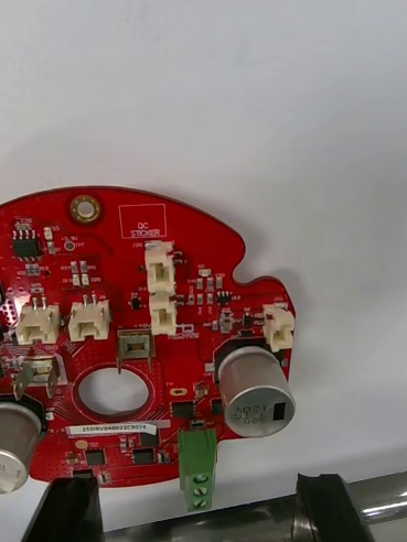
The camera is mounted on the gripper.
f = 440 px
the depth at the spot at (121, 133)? ~98 millimeters
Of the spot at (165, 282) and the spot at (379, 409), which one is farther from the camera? The spot at (379, 409)
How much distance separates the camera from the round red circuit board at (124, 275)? ~95 millimeters
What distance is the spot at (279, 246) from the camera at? ~109 millimeters
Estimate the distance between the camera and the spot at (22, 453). ~98 millimeters
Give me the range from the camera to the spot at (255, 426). ~97 millimeters
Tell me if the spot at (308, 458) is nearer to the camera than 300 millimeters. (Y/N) Y
